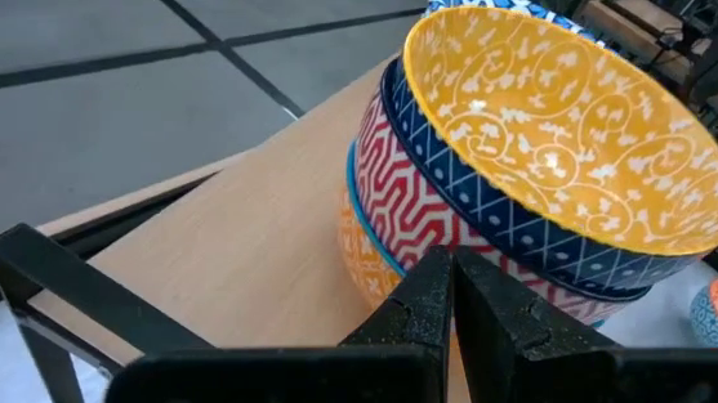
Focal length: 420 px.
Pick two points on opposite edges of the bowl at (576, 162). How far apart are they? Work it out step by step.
Real size ≈ 10.9 cm
Edge pixels: (412, 28), (693, 262)
Size in pixels = √((693 − 412)² + (262 − 28)²) = 366 px
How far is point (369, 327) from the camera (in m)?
0.06
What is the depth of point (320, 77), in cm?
192.6
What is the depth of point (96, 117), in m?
1.35
